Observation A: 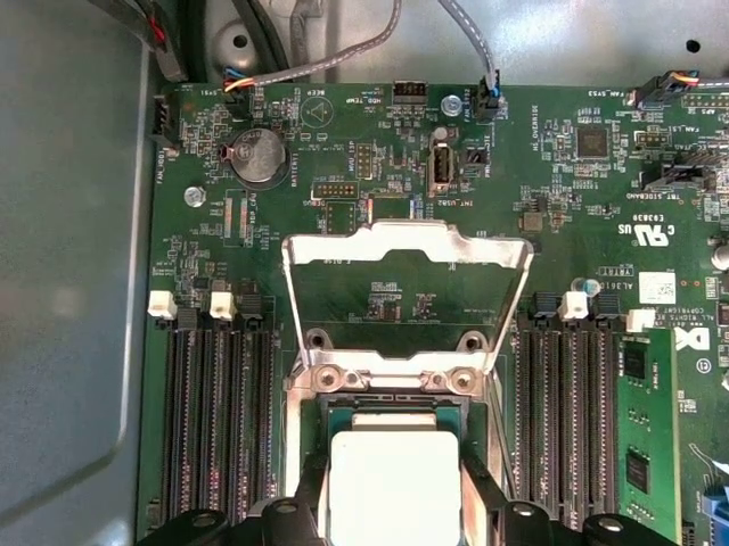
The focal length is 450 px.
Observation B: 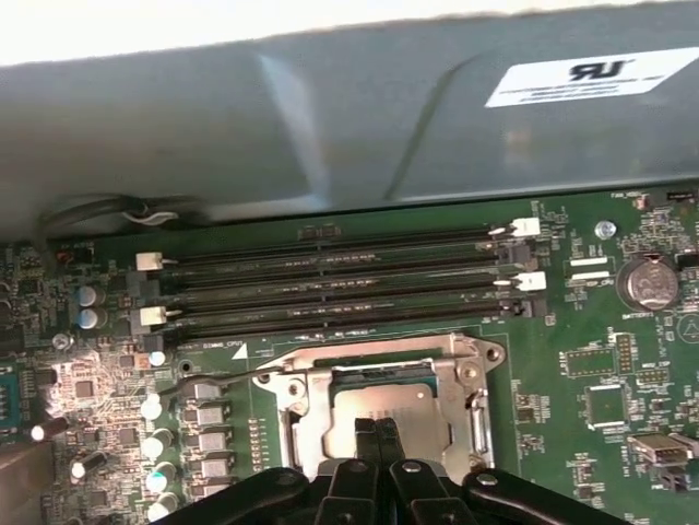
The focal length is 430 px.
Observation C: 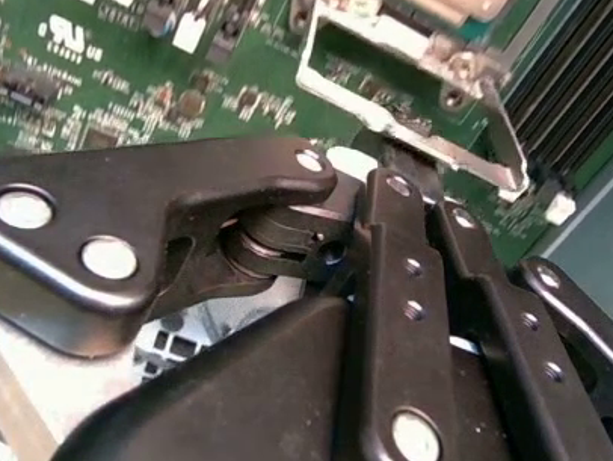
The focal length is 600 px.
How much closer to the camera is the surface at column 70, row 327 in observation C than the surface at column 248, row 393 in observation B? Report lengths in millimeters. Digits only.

108

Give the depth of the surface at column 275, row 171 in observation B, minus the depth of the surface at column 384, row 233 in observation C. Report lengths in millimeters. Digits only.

26

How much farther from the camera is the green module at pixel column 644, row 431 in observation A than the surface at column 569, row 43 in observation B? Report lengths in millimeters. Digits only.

79

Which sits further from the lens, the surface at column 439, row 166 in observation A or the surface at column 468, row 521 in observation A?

surface at column 439, row 166 in observation A

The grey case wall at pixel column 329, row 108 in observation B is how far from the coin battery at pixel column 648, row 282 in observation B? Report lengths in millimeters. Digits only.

159

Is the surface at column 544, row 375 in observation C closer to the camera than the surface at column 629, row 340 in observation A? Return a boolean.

true

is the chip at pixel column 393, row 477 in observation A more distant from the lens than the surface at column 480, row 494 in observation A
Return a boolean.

true

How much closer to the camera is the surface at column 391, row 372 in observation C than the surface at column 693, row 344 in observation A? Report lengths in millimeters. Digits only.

88

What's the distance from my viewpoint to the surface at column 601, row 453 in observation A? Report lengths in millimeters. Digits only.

153

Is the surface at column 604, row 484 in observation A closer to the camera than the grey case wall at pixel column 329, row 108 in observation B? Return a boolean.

false

